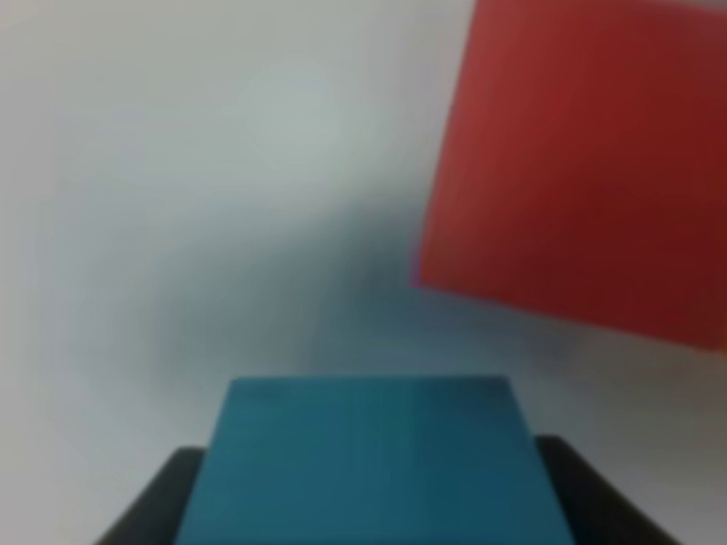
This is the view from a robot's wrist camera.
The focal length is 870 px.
<question>Which is further off, the spot at pixel x=26, y=191 or the spot at pixel x=337, y=508?</question>
<answer>Looks like the spot at pixel x=26, y=191.</answer>
<question>Is the spot at pixel x=46, y=70 or the spot at pixel x=586, y=30 the nearer one?</question>
<answer>The spot at pixel x=586, y=30 is in front.</answer>
<question>Depth to the spot at pixel x=402, y=365, please.</question>
<answer>Roughly 0.178 metres.</answer>
<question>I need to know if the spot at pixel x=10, y=357 is closer than 0.4 metres to the camera.</question>
<answer>Yes</answer>
<question>What depth does the camera see the spot at pixel x=19, y=62 at?</question>
<answer>The spot at pixel x=19, y=62 sits about 0.169 metres away.</answer>
<question>How far from the spot at pixel x=402, y=365 is the spot at pixel x=586, y=30?</question>
<answer>Roughly 0.086 metres.</answer>
